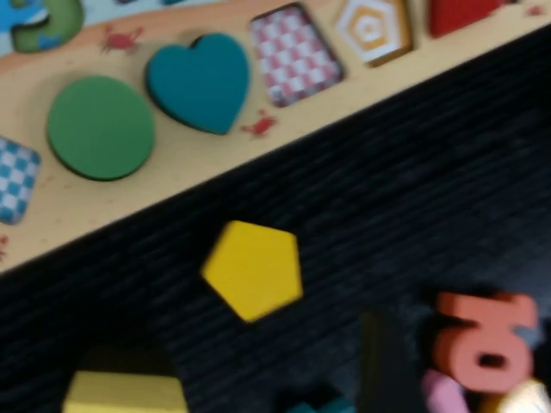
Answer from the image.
If this photo were rotated 90 degrees counterclockwise, would the green circle at [100, 128] end up below or above the teal heart at [200, 81]? below
Suppose a light puff of air blows the green circle at [100, 128] slightly toward the camera's right. Do the green circle at [100, 128] and the teal heart at [200, 81] end up further apart or closer together? closer together
